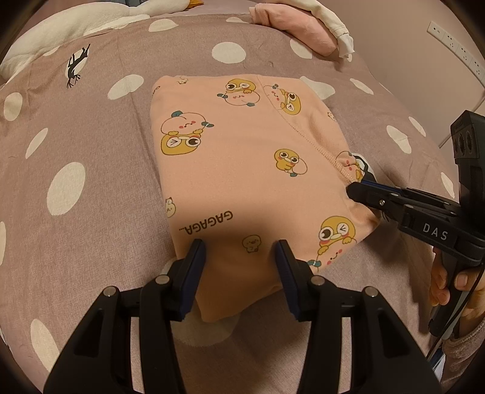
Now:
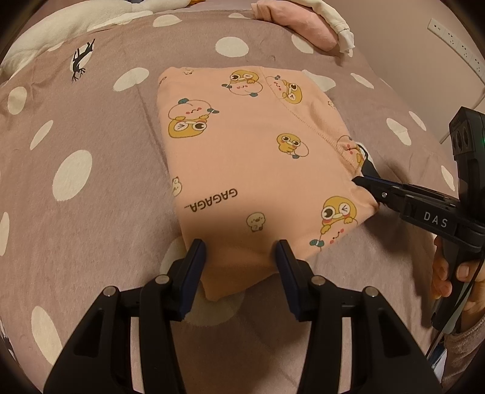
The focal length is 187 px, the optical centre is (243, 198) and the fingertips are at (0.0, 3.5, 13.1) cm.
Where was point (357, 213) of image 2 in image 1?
[356, 232]
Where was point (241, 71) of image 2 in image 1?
[237, 80]
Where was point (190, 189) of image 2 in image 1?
[184, 210]
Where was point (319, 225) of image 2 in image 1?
[316, 245]
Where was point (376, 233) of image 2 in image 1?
[375, 249]
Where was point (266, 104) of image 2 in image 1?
[263, 115]
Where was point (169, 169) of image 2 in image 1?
[162, 188]
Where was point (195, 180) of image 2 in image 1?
[189, 201]
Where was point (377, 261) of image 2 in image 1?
[375, 278]
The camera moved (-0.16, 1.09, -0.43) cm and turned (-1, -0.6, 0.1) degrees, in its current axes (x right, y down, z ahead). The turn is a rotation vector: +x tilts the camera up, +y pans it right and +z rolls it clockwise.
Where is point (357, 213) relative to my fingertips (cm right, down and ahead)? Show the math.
Same point in image 1: (356, 232)
Lens distortion: too large to triangulate
Depth by eye ≈ 12.4 cm
Right of the camera ≈ 8.8 cm
Down from the camera ≈ 1.2 cm
Offset = (right, down, depth) - fingertips = (8.8, 1.2, 12.4) - (0.0, 3.5, 13.1) = (8.8, -2.3, -0.7) cm
Is that point where the fingertips would close? no
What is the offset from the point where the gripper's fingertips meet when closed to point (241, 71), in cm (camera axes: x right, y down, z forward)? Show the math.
Same point in image 1: (237, 80)
Lens distortion: too large to triangulate
Depth by eye ≈ 17.6 cm
Right of the camera ≈ -0.2 cm
Down from the camera ≈ -14.4 cm
Offset = (right, down, depth) - fingertips = (-0.2, -14.4, 17.6) - (0.0, 3.5, 13.1) = (-0.2, -17.9, 4.5) cm
Is that point where the fingertips would close? no
